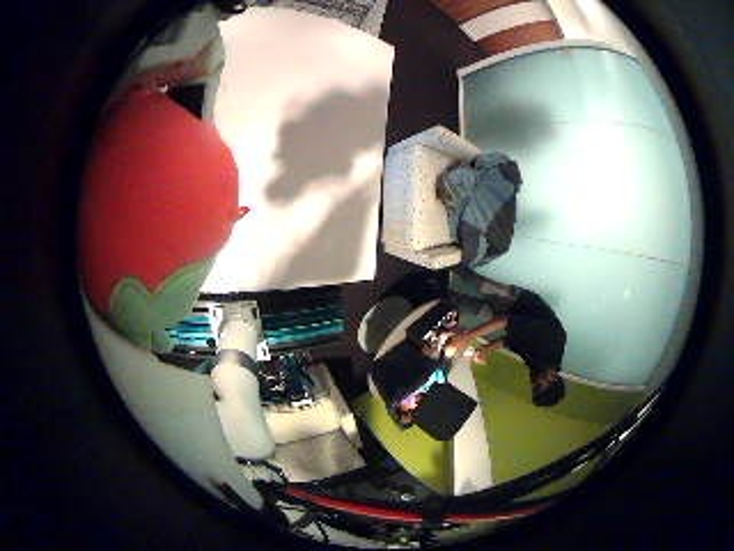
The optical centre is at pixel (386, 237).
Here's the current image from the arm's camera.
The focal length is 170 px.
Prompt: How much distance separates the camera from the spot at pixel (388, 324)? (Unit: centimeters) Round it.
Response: 154 centimeters.

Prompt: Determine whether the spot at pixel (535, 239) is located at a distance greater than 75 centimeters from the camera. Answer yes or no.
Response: Yes.

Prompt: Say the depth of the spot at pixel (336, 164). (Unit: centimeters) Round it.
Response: 38 centimeters.

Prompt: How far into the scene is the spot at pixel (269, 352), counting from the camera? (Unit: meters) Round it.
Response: 0.35 meters.

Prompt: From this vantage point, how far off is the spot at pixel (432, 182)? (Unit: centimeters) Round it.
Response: 104 centimeters.

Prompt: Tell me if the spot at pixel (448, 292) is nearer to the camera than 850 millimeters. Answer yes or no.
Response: No.

